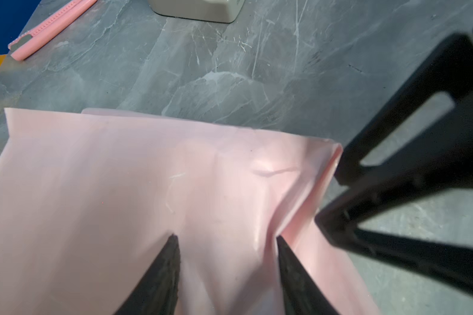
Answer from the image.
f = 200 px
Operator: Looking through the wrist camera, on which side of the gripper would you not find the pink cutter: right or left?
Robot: right
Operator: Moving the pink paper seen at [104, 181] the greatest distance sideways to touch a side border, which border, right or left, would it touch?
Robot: right
